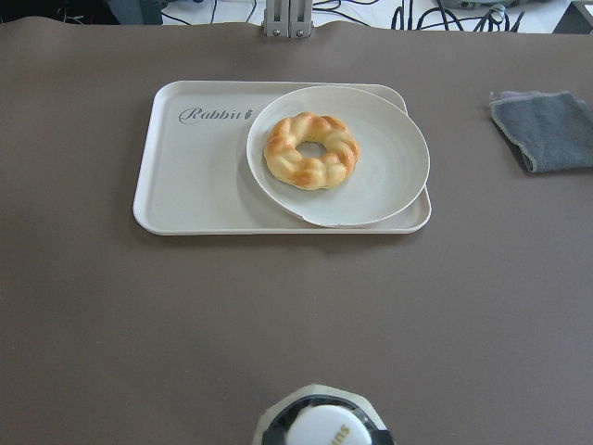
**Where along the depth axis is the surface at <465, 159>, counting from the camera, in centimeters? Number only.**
50.7

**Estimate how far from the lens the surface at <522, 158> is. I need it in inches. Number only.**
20.3

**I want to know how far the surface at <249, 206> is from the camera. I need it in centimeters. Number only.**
45.2

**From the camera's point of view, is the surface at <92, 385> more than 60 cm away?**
No

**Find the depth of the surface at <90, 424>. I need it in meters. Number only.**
0.337

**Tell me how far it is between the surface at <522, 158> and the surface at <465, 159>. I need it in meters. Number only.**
0.071

